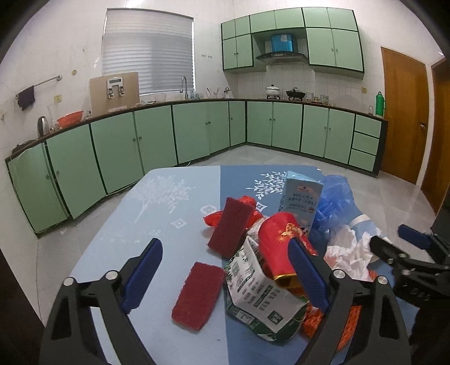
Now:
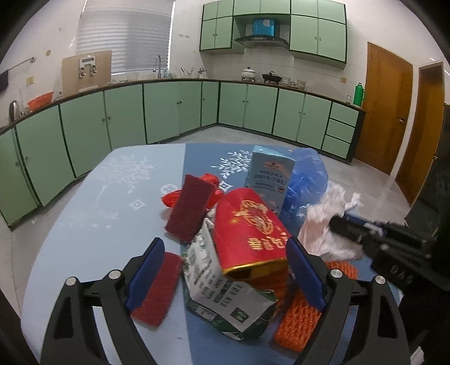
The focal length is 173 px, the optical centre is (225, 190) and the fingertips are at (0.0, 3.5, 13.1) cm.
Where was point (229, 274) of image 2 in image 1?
[275, 282]
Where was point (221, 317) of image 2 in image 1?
[258, 320]
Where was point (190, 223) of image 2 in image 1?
[231, 240]
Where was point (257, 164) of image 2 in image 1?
[291, 188]
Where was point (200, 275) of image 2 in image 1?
[244, 284]
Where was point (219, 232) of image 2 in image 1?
[266, 247]
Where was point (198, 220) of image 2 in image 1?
[239, 238]
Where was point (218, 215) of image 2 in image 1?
[265, 233]
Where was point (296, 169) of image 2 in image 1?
[326, 194]
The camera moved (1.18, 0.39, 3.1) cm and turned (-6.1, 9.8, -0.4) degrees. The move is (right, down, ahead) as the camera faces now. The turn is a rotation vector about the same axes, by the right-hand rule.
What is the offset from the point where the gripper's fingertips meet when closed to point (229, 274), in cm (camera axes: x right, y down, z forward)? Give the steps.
Match in image 1: (275, 282)
Lens distortion: too large to triangulate
Depth by eye ≈ 11.1 cm
Right of the camera ≈ 0.3 cm
Down from the camera ≈ 5.9 cm
From the fingertips = (right, down, depth) - fingertips = (0.3, 5.9, 11.1) - (0.0, 3.5, 13.1) = (0.3, 2.4, -2.0) cm
Is that point where the fingertips would close? maybe
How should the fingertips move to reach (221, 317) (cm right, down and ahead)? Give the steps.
Match in image 1: (258, 320)
Lens distortion: too large to triangulate
Depth by eye ≈ 12.6 cm
Right of the camera ≈ -0.3 cm
Down from the camera ≈ 11.5 cm
From the fingertips = (right, down, depth) - fingertips = (-0.3, 11.5, 12.6) - (0.0, 3.5, 13.1) = (-0.3, 8.0, -0.5) cm
Is that point where the fingertips would close? no
